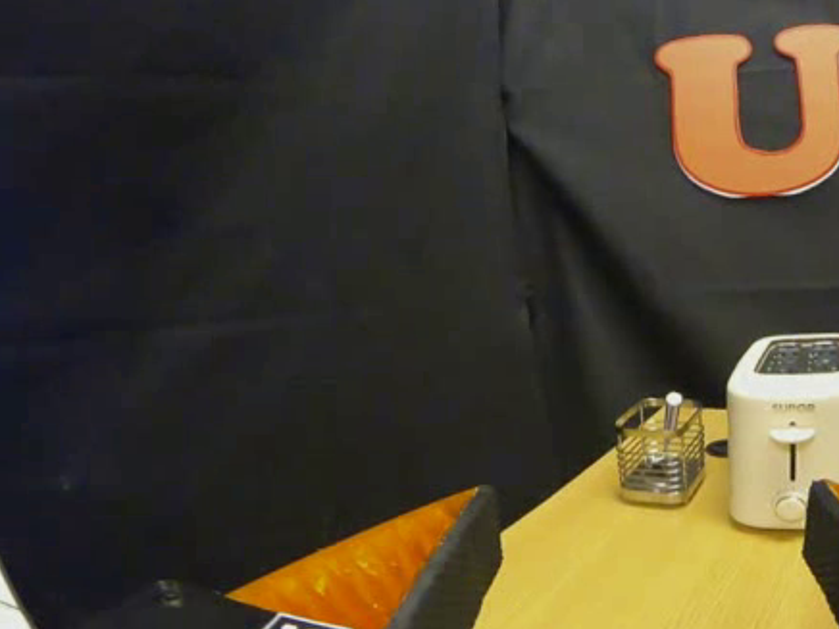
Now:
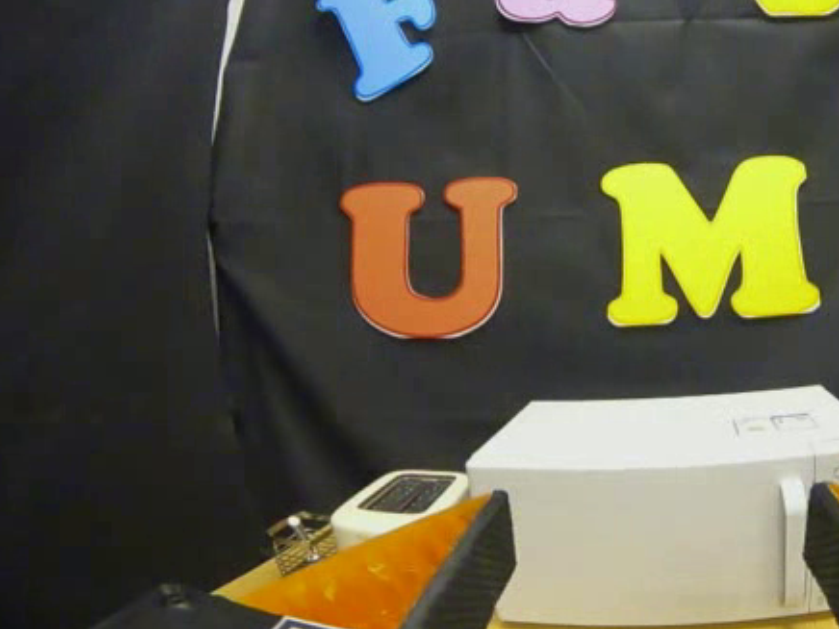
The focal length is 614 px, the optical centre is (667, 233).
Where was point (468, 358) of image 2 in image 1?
[806, 218]
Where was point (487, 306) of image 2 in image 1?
[833, 157]
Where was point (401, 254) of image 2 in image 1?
[729, 108]
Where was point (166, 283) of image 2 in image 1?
[452, 151]
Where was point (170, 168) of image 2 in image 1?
[452, 31]
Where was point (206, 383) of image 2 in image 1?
[496, 262]
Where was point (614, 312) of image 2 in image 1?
out of view
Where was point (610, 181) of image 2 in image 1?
out of view
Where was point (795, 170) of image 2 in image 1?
out of view
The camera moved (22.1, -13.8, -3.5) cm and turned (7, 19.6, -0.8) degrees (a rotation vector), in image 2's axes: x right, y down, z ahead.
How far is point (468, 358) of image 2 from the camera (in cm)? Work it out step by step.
In image 1: (806, 218)
Lens distortion: too large to triangulate
Estimated depth: about 90.6 cm
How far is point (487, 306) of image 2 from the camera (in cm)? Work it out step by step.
In image 1: (833, 157)
Lens distortion: too large to triangulate
Estimated depth: about 92.5 cm
